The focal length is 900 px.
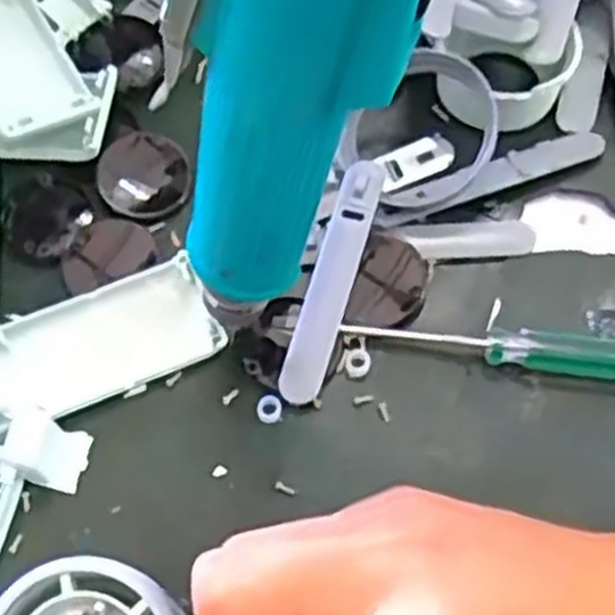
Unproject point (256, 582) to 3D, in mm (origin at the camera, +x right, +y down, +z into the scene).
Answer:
(-13, 69, 222)

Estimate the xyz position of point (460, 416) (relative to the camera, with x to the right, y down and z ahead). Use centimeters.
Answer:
(5.3, 3.8, 31.7)

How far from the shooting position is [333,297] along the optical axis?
0.33 m

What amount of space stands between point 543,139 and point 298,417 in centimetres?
14.9

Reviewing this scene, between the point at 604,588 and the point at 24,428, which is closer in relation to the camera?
the point at 604,588

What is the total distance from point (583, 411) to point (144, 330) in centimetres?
15.7

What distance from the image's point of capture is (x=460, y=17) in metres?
0.36

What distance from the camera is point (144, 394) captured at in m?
0.32

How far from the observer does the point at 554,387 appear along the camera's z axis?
0.32 meters

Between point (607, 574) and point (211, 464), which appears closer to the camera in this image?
point (607, 574)

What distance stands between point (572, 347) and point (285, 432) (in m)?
0.10

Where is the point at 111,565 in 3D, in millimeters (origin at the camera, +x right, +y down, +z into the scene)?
(-55, 72, 245)

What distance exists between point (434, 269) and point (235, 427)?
0.09 meters

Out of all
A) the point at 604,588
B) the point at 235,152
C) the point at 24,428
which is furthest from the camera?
the point at 24,428

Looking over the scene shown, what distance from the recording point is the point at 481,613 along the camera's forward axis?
0.21 m

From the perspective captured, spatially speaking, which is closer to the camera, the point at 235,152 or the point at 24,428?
the point at 235,152

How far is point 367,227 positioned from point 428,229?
0.03m

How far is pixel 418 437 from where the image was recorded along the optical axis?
314 mm

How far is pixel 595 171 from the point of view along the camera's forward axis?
1.158ft

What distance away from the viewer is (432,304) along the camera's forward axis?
0.33 m

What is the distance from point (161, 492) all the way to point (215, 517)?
0.02m

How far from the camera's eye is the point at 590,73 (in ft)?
1.21

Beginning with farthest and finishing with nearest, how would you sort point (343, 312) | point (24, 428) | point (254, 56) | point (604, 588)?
point (343, 312), point (24, 428), point (604, 588), point (254, 56)
